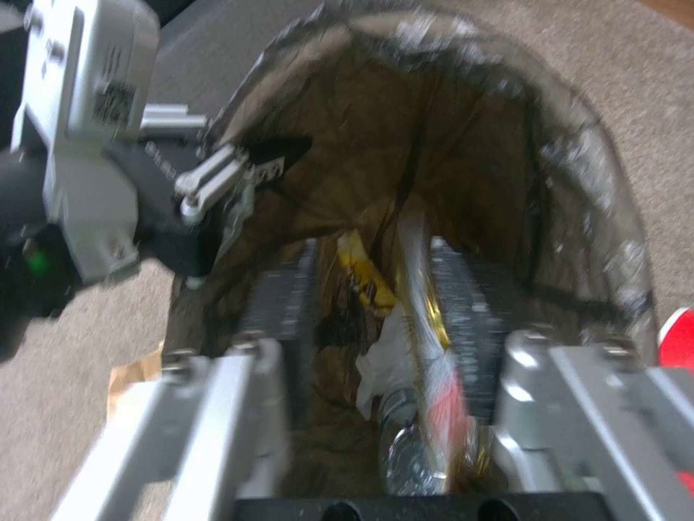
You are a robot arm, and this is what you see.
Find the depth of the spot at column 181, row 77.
650 millimeters
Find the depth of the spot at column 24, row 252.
158 millimeters
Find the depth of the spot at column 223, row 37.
647 millimeters
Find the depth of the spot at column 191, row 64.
646 millimeters
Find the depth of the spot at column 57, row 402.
653 millimeters
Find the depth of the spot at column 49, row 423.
640 millimeters
